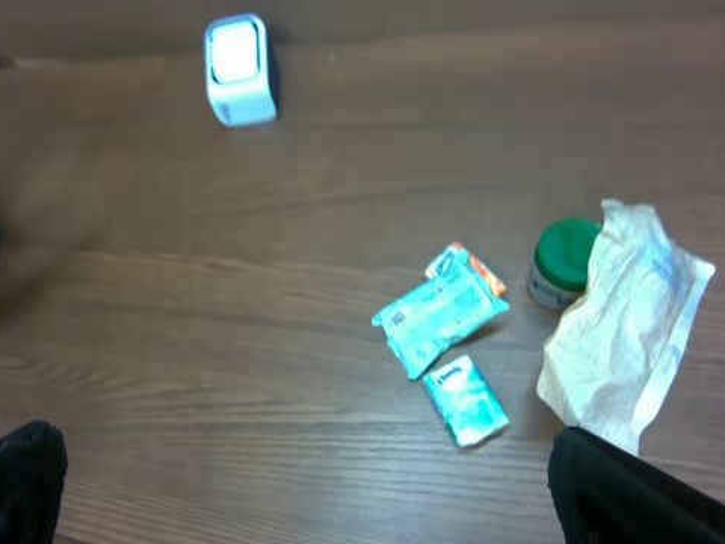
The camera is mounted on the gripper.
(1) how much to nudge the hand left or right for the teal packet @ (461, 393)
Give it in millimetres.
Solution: 136 millimeters to the right
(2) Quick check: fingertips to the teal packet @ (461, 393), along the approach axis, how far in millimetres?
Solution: approx. 307 millimeters
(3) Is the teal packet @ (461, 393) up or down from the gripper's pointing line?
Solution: down
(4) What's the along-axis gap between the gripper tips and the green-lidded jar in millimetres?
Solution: approx. 341 millimeters
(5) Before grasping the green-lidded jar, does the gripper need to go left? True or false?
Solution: false
